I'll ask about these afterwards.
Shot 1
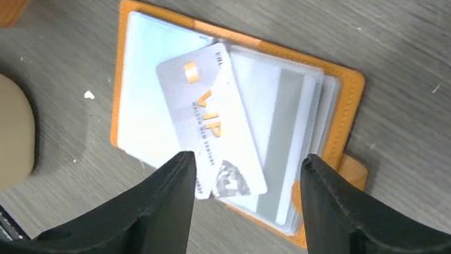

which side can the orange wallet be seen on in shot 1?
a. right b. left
a

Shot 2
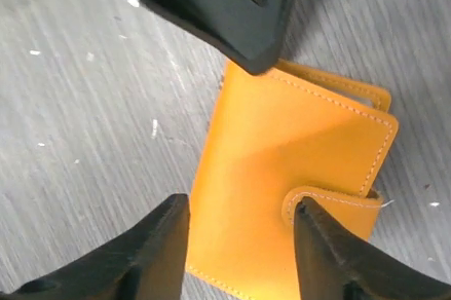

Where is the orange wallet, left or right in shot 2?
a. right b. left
a

